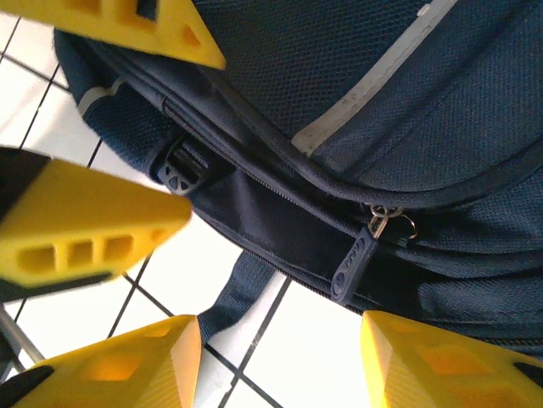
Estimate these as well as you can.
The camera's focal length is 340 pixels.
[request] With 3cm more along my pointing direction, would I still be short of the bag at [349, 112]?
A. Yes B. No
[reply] A.
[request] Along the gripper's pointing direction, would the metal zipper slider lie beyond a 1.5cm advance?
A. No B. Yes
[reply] B.
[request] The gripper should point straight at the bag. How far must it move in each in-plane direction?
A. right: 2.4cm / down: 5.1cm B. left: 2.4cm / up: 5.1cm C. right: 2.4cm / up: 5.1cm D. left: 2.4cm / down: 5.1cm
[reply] C.
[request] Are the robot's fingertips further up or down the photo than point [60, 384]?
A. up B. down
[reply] A.
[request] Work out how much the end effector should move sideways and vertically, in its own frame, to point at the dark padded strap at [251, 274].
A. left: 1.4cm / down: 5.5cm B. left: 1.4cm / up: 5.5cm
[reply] A.
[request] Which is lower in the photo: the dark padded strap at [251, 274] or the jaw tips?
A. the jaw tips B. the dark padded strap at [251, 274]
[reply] A.
